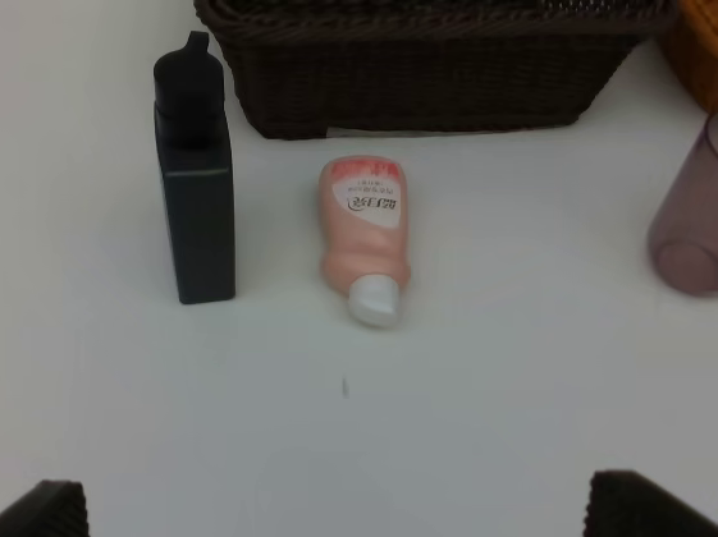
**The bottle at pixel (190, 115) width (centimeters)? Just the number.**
3.3

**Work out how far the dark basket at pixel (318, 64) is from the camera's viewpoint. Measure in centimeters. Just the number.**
47.1

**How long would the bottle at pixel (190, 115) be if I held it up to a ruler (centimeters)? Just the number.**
14.0

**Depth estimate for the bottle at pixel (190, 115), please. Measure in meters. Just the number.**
0.360

